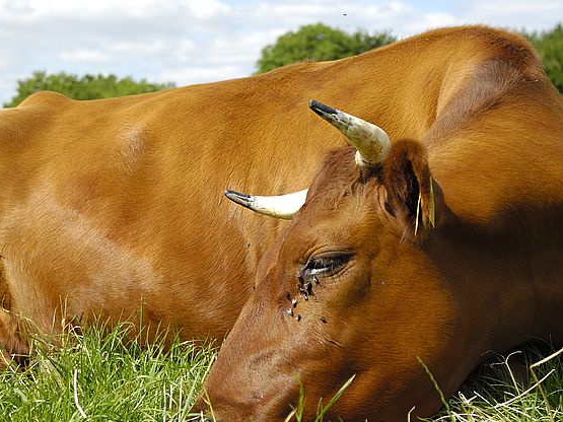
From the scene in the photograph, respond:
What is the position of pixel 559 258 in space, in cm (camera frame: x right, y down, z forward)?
(123, 21, 378)

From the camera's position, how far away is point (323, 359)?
3.28 metres

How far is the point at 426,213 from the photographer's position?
10.6ft

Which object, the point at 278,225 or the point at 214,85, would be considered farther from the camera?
the point at 214,85

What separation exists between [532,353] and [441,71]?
5.22 ft

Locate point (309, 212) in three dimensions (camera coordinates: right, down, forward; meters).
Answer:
(0.11, 0.01, 3.41)

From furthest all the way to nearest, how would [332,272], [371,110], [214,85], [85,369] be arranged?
[214,85]
[371,110]
[85,369]
[332,272]

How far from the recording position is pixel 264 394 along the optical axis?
3286 mm

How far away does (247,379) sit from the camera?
3322 mm

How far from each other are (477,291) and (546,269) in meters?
0.46

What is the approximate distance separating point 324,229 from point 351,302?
1.00 ft

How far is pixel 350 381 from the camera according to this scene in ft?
10.7

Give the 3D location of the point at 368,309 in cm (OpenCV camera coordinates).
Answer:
(34, 39, 328)

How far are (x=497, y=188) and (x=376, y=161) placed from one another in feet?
1.98

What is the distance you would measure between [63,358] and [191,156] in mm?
1518

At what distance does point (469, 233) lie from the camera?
344 cm

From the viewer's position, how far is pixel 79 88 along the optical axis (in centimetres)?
6793

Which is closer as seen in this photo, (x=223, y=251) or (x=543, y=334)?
(x=543, y=334)

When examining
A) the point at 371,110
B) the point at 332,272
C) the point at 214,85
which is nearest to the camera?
the point at 332,272

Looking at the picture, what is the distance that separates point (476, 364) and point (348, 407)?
672 millimetres

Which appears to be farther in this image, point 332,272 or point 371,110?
point 371,110

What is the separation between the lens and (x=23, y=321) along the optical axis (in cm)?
526

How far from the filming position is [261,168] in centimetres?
486
